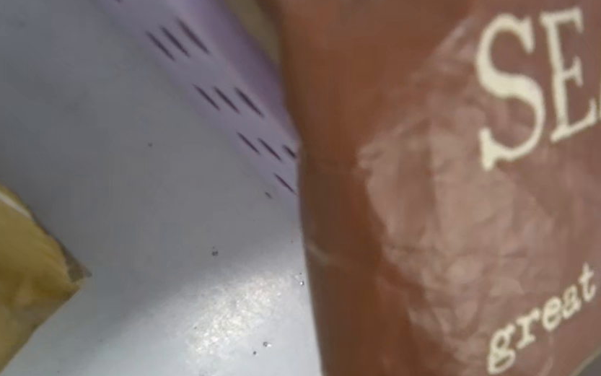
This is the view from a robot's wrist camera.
I want to know how far point (78,210) is from the camera. Tell me briefly.
Point (78,210) is at a depth of 13.6 cm.

So how far away from us is point (2,222) in this picture? Tell me briefly.
From the viewpoint of this photo, point (2,222) is 10.6 cm away.

What's the distance from my viewpoint to point (430,29)? Tell me briefly.
The camera is separated from point (430,29) by 5.7 cm.

distance from camera to point (179,6)? Tell me briefly.
In camera coordinates, point (179,6) has a depth of 6.7 cm.

please estimate depth for point (529,162)
Tell me briefly.
The camera is separated from point (529,162) by 6.5 cm.

Between point (567,278) and point (529,162), how far is it? Tell me briefly.
The distance from point (529,162) to point (567,278) is 2.3 cm.

If I drew a straight line from point (179,6) to point (2,222), how long would it be? Tell me briefly.
The distance of point (179,6) from point (2,222) is about 6.4 cm.

